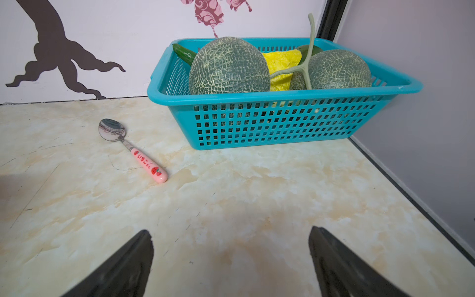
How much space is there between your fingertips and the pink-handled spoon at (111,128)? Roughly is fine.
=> About 0.30 metres.
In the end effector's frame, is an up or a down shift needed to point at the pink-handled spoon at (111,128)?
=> Down.
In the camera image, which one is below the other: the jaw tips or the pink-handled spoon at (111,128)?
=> The jaw tips.
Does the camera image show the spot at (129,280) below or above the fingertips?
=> Below.
